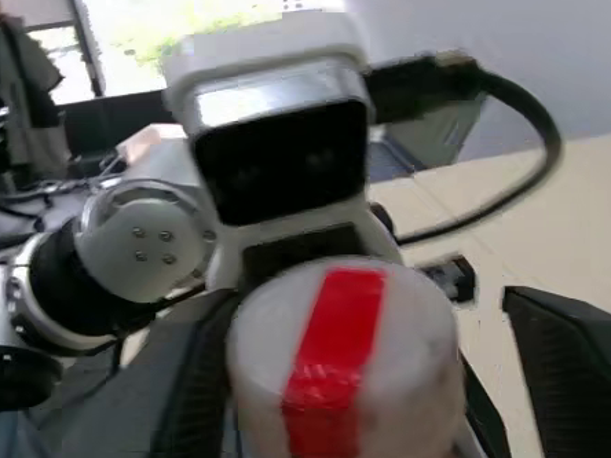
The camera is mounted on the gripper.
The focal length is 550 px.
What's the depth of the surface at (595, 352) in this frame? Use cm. around 7.1cm
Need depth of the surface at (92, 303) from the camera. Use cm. around 25.4cm
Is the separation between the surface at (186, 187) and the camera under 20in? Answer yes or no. yes
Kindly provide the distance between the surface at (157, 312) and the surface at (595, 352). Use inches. around 8.9in
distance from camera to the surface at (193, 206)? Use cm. around 22.2cm
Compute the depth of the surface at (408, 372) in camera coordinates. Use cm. around 7.6cm
